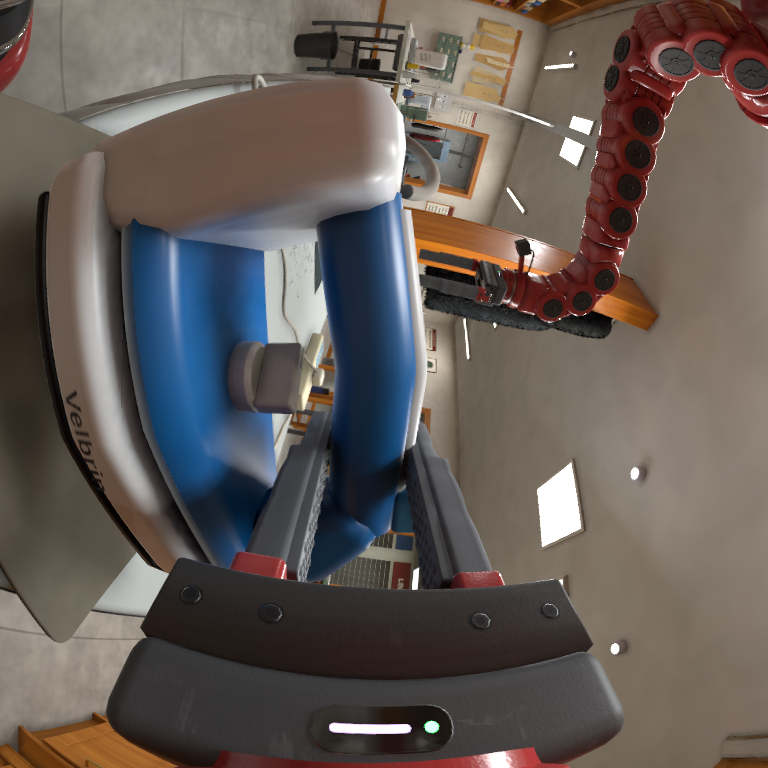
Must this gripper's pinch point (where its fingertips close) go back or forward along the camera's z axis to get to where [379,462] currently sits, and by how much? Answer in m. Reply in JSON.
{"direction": "back", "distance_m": 0.039}

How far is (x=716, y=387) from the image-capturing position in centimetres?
111.3

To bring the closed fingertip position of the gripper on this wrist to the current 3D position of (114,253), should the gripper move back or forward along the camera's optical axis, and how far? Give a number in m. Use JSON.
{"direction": "back", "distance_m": 0.091}

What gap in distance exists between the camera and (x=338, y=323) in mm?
115

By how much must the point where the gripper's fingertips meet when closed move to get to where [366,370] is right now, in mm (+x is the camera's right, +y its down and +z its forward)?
(2, -28, -51)

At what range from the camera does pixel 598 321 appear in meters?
1.680

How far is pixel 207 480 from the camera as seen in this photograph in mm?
106

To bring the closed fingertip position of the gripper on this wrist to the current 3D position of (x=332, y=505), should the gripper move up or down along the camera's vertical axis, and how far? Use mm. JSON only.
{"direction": "down", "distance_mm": 30}

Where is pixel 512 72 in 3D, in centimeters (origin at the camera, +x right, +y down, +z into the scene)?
(206.1, -499.6, 341.9)

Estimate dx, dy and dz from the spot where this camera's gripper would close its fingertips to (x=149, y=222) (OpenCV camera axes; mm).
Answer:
(-58, -69, -96)

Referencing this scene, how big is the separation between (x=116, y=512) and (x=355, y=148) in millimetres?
158

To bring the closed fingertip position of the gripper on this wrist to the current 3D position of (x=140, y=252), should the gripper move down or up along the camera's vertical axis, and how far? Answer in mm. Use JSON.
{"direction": "up", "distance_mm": 61}

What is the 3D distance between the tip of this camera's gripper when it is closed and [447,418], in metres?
6.048

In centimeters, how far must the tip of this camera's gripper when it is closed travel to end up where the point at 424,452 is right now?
4.2

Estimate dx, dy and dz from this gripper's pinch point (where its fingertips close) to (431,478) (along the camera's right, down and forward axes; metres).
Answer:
(0.025, 0.009, -0.053)

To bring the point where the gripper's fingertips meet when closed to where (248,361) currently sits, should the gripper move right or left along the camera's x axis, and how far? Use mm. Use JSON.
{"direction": "left", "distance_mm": 44}

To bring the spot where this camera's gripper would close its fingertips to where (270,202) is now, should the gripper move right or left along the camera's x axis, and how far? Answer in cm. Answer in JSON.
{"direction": "left", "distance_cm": 2.1}

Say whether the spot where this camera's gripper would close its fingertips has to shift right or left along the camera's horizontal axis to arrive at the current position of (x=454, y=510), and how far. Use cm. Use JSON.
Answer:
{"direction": "right", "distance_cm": 3.0}

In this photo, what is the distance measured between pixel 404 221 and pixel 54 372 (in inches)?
5.35

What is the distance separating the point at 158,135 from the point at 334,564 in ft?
0.588
